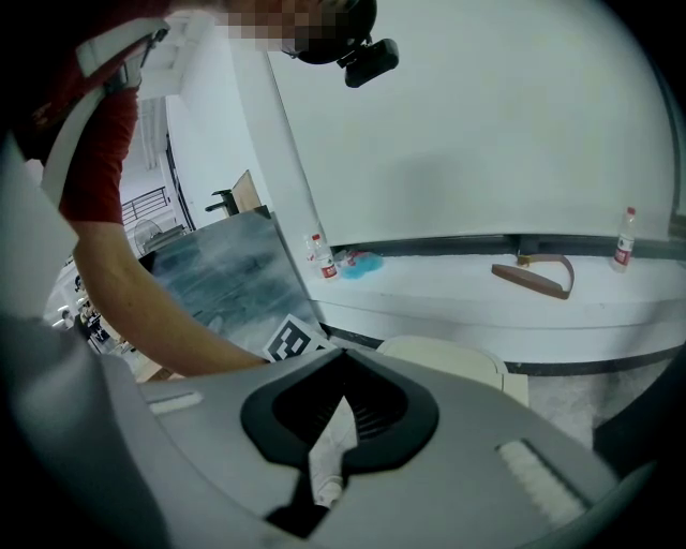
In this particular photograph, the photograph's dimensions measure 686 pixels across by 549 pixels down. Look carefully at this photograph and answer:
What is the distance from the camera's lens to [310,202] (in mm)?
764

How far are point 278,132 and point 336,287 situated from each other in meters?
0.761

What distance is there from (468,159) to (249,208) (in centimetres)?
93.7

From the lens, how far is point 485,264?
45.8 cm

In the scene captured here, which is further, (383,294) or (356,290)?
(356,290)

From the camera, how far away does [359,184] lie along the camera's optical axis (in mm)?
591

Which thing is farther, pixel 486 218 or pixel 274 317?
pixel 274 317

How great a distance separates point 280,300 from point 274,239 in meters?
0.255

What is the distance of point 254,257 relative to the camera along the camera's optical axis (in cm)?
55.9

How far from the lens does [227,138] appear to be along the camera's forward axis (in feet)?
1.931

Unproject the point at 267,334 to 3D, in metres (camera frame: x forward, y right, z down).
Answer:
(0.582, -0.304, 0.263)

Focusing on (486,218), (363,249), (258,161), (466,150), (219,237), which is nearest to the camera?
(466,150)

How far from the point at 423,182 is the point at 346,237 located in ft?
1.327

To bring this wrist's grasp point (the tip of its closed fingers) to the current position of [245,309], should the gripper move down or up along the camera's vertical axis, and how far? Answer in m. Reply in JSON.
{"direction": "down", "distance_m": 0.096}

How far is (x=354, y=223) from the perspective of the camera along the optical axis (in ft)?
2.267

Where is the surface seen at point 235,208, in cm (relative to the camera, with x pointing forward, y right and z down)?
(71.8, -56.2, -30.8)

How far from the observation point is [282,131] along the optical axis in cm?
59.9

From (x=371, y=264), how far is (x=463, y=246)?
38.6cm

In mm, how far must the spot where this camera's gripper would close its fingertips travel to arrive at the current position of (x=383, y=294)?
445

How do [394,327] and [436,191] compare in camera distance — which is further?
[394,327]

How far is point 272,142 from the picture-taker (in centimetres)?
57.6

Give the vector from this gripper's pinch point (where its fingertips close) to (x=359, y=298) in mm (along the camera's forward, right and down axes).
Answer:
(498, 67, 63)

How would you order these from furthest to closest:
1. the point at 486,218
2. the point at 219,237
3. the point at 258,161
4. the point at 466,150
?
the point at 258,161, the point at 219,237, the point at 486,218, the point at 466,150

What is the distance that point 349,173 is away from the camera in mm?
586

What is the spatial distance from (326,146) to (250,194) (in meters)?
0.419

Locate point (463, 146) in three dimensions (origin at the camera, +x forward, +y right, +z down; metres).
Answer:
(0.341, 0.351, -0.357)

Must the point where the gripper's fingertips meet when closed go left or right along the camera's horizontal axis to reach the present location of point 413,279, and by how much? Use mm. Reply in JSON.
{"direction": "right", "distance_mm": 249}
